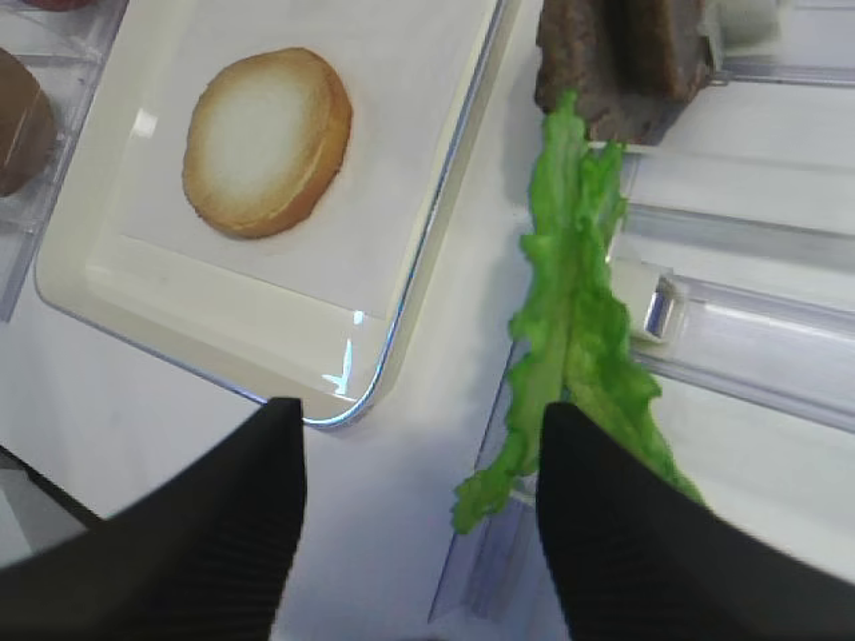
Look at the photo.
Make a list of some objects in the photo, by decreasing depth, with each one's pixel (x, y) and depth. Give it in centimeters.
1. clear plastic container: [66, 52]; 45.9 cm
2. brown round object: [27, 122]; 41.5 cm
3. bread bun: [269, 135]; 31.6 cm
4. white paper sheet: [402, 64]; 30.6 cm
5. white tray: [326, 310]; 29.9 cm
6. clear plastic container: [748, 196]; 22.4 cm
7. green lettuce leaf: [573, 329]; 15.3 cm

